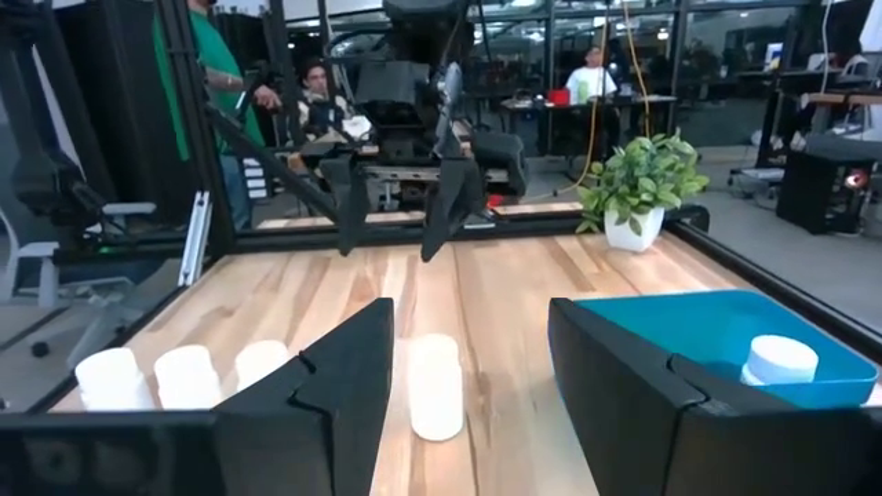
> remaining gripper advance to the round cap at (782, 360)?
Roughly 5.9 in
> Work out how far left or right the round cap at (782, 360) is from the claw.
Right: 8.4 in
